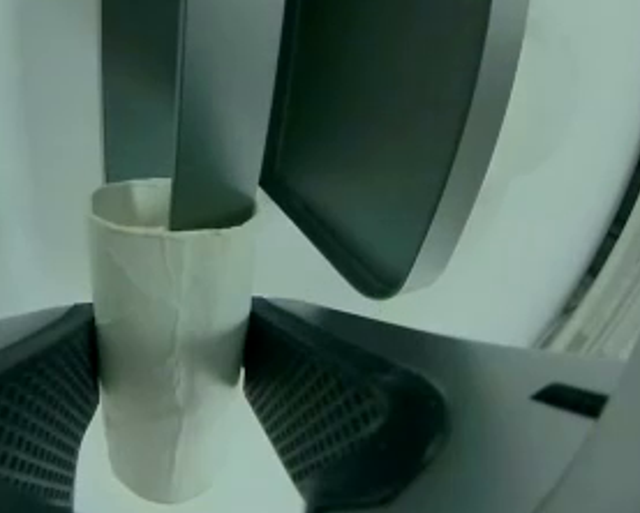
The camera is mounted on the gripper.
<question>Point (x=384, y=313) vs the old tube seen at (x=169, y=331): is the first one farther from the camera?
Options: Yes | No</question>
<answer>Yes</answer>
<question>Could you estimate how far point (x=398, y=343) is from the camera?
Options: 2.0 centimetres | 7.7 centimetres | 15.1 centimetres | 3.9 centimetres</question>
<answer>7.7 centimetres</answer>
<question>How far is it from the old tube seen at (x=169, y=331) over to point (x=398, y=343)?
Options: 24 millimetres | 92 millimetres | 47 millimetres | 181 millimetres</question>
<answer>47 millimetres</answer>
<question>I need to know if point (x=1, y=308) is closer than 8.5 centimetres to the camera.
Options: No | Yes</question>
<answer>No</answer>
